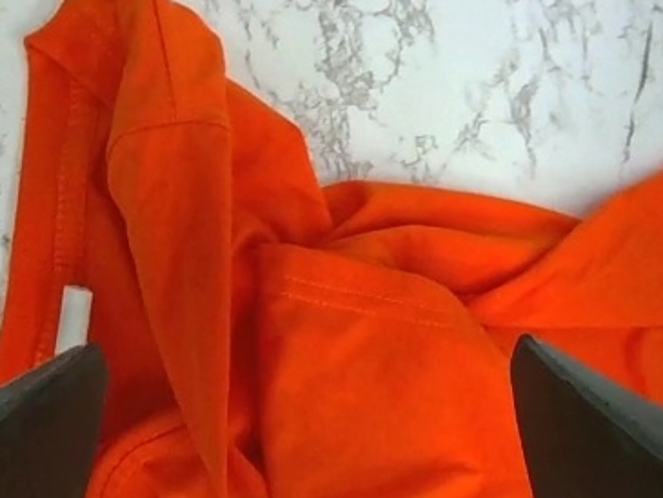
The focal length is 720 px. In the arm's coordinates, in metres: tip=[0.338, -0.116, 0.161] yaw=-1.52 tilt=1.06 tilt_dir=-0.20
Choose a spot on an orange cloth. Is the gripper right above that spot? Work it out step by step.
Orange cloth: at (309, 442)
Spot straight below the gripper: (195, 365)
Gap right in the image ~ 0.044 m
Gap up in the image ~ -0.027 m
Image right, in the arm's axes = (cos(yaw), sin(yaw)) = (cos(-1.52), sin(-1.52)) = (0.051, -0.999)
Image up, in the arm's axes = (-sin(yaw), cos(yaw)) = (0.999, 0.051)
Move = gap right * image right + gap up * image up = 0.044 * (0.051, -0.999) + (-0.027) * (0.999, 0.051) = (-0.025, -0.045) m
Target = tip + move = (0.338, -0.116) + (-0.025, -0.045) = (0.313, -0.161) m
Length of the move = sqrt((-0.025)**2 + (-0.045)**2) = 0.051 m
Lined up (within 0.02 m)? 0.051 >= 0.02, so no
